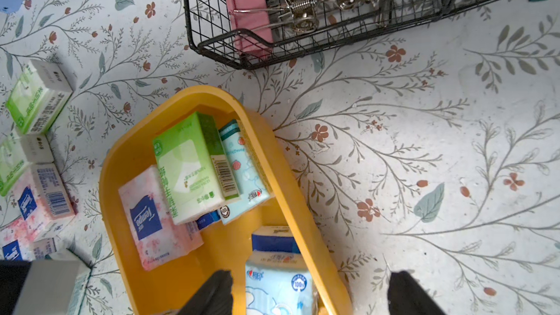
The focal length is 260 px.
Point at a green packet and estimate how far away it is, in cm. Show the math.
Position in the image: (196, 174)
Edges: (177, 123), (207, 211)
Span in pixels = sqrt((207 - 177)^2 + (211 - 123)^2) = 93 px
Physical span ≈ 7.3 cm
Distance = focal length * physical span / span in pixels = 260 * 7.3 / 93 = 20.4 cm
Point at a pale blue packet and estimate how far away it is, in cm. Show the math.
Position in the image: (280, 284)
Edges: (246, 310), (317, 311)
Span in pixels = sqrt((317 - 246)^2 + (311 - 310)^2) = 71 px
Physical span ≈ 5.2 cm
Distance = focal length * physical span / span in pixels = 260 * 5.2 / 71 = 19.0 cm
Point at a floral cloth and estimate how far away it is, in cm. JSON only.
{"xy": [482, 139], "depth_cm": 20.3}
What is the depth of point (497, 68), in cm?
20.0
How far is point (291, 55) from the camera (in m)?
0.246
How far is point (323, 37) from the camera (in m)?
0.241
